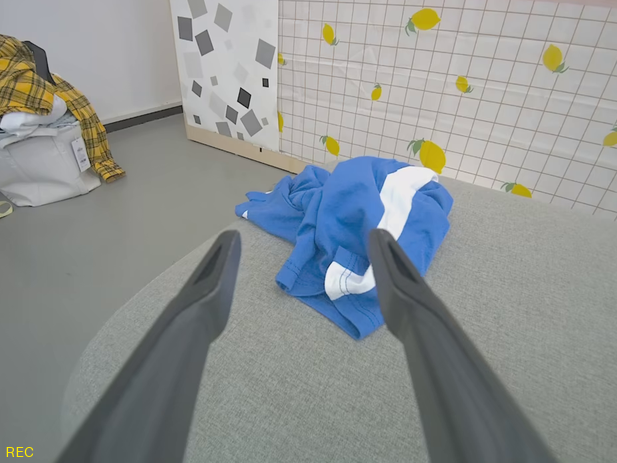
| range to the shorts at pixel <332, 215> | 30.0 cm |
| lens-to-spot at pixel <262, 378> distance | 23.8 cm |
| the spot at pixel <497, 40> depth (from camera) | 77.8 cm |
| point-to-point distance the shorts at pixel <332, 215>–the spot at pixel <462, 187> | 28.2 cm |
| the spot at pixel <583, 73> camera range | 72.8 cm |
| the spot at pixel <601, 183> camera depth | 81.4 cm |
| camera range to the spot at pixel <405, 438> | 20.8 cm |
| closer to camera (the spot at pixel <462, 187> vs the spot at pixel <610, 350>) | The spot at pixel <610, 350> |
